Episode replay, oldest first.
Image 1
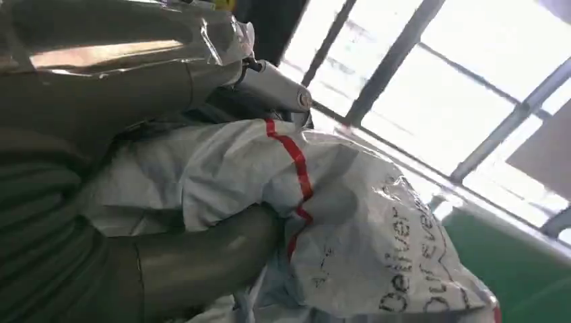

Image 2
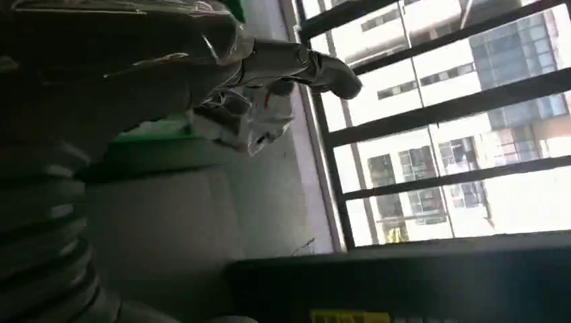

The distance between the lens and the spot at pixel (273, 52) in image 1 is 29.9 cm.
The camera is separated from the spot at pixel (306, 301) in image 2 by 34.8 cm.
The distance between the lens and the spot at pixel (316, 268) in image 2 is 34.1 cm.
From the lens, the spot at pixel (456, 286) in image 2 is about 27.1 cm away.
